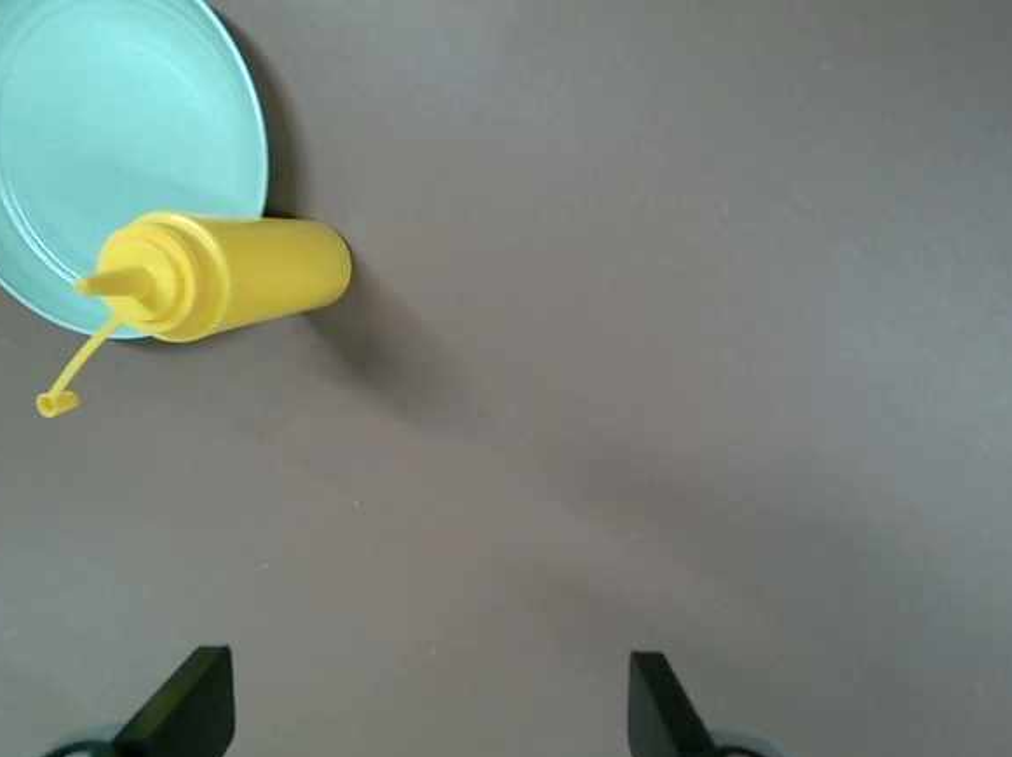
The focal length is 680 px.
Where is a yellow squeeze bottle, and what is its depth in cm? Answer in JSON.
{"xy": [182, 277], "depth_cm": 23.3}
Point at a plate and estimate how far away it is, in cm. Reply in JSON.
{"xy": [87, 113], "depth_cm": 37.0}
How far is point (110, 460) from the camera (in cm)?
43.6
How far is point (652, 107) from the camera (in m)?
0.325
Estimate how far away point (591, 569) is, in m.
0.395
